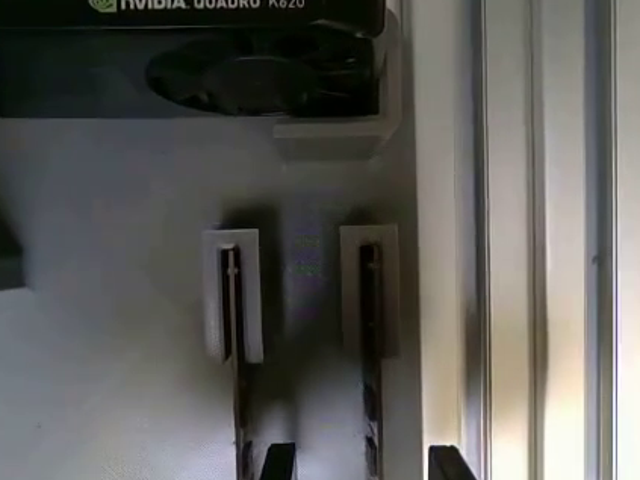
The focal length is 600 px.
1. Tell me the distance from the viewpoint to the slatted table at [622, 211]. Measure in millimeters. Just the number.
181
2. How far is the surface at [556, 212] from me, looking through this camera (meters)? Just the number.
0.180
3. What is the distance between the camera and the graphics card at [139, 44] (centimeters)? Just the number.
11.0
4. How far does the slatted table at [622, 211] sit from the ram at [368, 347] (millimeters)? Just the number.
87
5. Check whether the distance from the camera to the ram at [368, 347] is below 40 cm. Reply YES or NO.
YES.
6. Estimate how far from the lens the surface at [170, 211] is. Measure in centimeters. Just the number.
17.6
